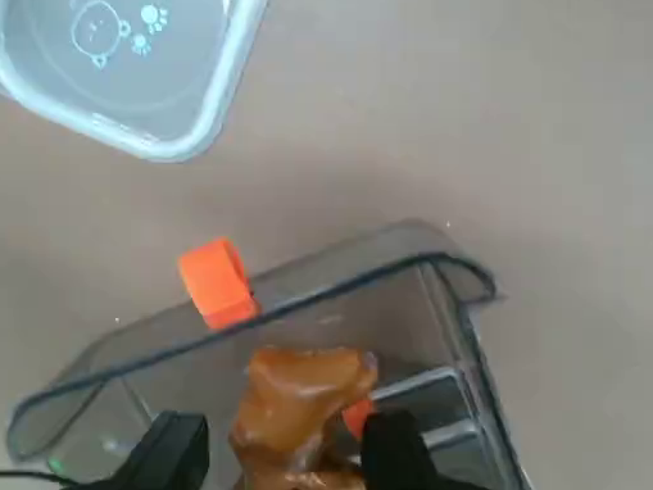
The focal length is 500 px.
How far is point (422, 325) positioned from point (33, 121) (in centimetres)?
22.3

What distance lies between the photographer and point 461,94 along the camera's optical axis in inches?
9.21

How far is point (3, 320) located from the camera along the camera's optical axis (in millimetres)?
275

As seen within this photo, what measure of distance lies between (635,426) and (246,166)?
266 mm

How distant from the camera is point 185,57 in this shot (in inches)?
9.10

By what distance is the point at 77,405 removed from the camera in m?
0.291

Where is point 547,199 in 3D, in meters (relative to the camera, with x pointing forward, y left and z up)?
(0.247, -0.109, 0.022)

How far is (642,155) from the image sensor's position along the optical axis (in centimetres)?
24.0

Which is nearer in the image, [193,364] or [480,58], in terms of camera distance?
[480,58]

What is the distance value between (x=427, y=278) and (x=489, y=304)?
0.120 feet

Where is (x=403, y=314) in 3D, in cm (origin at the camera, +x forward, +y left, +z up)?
(26.8, -4.2, -3.8)

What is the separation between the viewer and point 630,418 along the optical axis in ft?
0.930

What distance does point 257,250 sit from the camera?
0.850 ft

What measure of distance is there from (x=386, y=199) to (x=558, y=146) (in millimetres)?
85

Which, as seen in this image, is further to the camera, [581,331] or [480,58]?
[581,331]

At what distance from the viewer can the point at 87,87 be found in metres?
0.236

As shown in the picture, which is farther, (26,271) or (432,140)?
(26,271)

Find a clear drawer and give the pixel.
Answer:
(290, 323)
